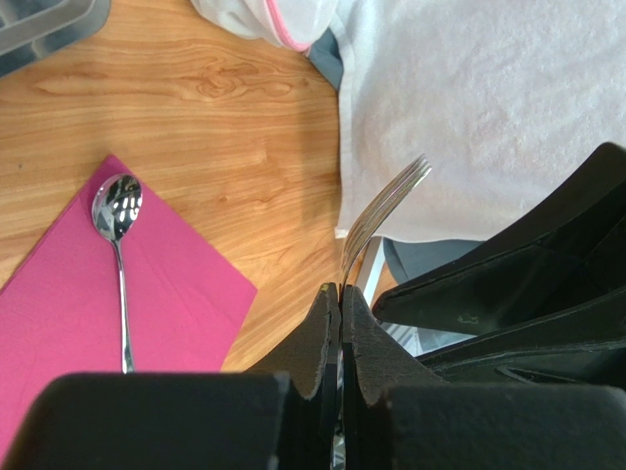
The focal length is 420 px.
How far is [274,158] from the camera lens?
45.4cm

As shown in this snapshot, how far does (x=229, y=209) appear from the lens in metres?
0.41

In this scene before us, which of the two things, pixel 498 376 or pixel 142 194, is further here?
pixel 142 194

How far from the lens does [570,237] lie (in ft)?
0.54

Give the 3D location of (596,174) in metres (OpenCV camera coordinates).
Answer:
(0.115, -0.024, 0.162)

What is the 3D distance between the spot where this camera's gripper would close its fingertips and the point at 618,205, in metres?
0.12

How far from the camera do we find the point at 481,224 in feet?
1.43

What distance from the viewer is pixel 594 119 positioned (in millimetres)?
375

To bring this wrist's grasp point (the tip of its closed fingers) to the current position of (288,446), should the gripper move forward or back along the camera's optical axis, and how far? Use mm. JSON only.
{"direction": "back", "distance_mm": 110}

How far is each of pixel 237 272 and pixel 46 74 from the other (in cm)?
22.2

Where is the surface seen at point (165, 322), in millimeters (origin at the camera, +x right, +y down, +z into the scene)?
(-120, 72, 356)

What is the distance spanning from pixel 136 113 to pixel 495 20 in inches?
14.06

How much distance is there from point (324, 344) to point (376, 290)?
59.6 centimetres

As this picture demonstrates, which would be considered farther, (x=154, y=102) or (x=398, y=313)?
(x=154, y=102)

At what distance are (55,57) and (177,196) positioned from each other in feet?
0.41

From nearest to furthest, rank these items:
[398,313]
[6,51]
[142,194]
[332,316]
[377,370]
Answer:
[377,370]
[332,316]
[398,313]
[6,51]
[142,194]

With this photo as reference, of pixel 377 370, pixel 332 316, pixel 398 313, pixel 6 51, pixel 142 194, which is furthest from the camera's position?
pixel 142 194

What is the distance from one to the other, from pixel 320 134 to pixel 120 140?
0.26 m

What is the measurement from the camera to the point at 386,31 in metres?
0.50

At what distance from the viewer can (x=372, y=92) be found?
520mm

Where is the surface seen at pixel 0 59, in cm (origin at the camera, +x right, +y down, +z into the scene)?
(-17.1, -9.6, 24.4)

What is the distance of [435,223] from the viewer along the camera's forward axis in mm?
467

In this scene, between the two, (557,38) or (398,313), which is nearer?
(398,313)

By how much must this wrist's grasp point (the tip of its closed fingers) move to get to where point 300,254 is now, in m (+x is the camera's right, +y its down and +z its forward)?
(-0.024, 0.003, 0.359)

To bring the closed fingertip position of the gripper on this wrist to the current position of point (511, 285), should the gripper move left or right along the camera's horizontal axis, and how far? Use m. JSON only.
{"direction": "right", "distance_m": 0.074}

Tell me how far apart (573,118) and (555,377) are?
1.081ft

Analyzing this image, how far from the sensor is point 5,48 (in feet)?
0.81
